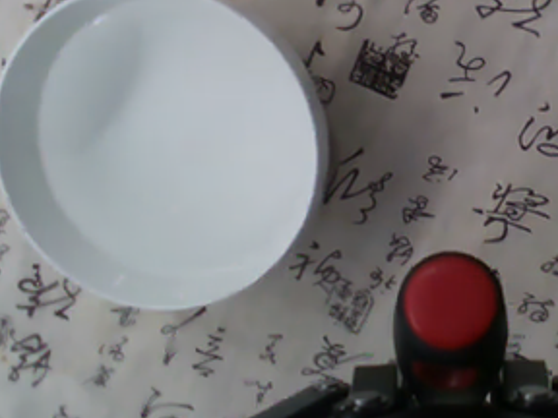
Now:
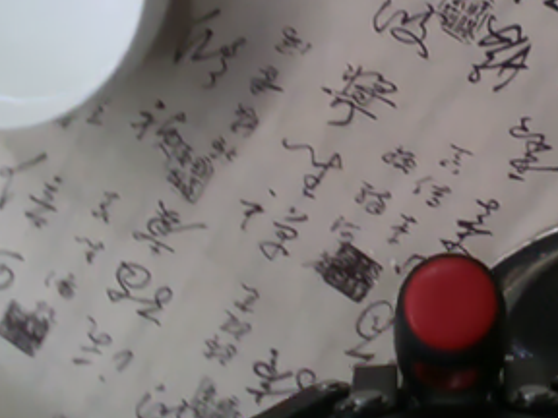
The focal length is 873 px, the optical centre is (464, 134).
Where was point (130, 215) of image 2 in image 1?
[296, 353]
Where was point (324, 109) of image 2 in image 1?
[478, 229]
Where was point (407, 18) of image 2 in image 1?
[552, 132]
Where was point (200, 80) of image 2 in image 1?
[351, 217]
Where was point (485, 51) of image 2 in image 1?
out of view
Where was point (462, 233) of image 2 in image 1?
out of view
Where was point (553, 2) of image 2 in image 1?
out of view
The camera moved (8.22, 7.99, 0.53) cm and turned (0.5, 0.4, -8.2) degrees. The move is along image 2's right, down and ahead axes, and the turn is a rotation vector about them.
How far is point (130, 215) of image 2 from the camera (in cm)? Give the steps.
In image 1: (296, 353)
Lens distortion: small
Corrected for the turn = (296, 353) rotated by (-0.5, -0.4, 8.2) degrees = (259, 335)
Shift in x = 259 - 130 = 129 px
Pixels from centre = 259 - 464 = -205 px
Depth = (focal length · move right - pixels from centre · move ahead) / shift = (873 · 8.22 - (-205) · 0.53) / 129 = (7176.06 - (-108.65)) / 129 = 7284.71 / 129 = 56.5 cm
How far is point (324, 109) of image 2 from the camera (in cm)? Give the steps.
In image 1: (478, 229)
Lens distortion: small
Corrected for the turn = (478, 229) rotated by (-0.5, -0.4, 8.2) degrees = (458, 237)
Shift in x = 458 - 324 = 134 px
Pixels from centre = 458 - 464 = -6 px
Depth = (focal length · move right - pixels from centre · move ahead) / shift = (873 · 8.22 - (-6) · 0.53) / 134 = (7176.06 - (-3.18)) / 134 = 7179.24 / 134 = 53.6 cm
